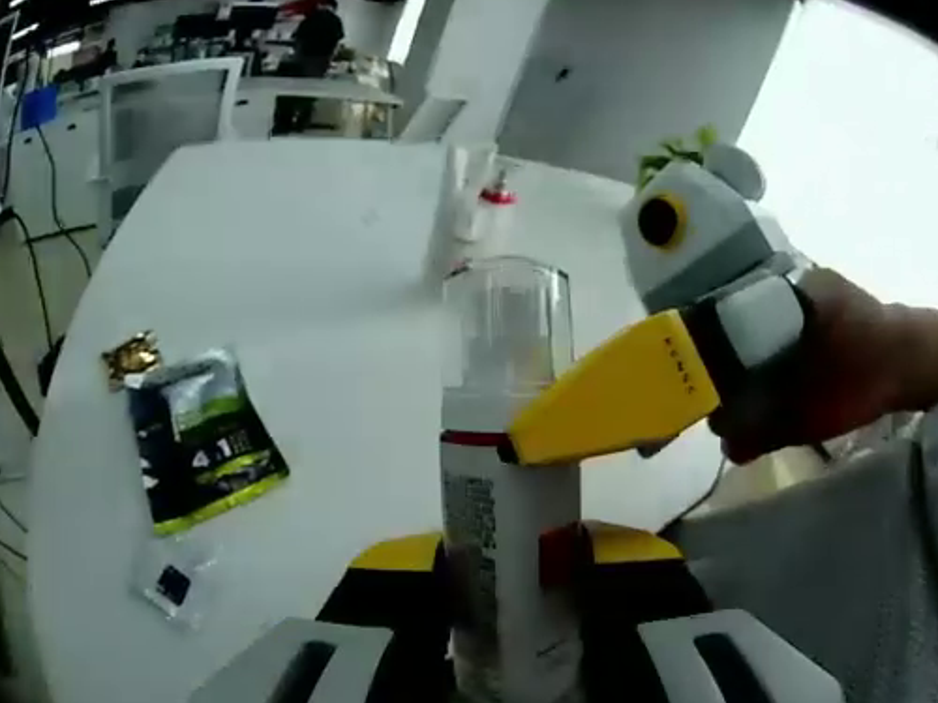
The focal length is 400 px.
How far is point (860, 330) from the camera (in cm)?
12.6
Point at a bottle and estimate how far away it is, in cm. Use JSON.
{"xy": [513, 516], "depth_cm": 8.2}
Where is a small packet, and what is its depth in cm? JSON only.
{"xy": [207, 450], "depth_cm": 21.8}
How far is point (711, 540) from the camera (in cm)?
26.7
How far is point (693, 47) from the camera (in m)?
2.112
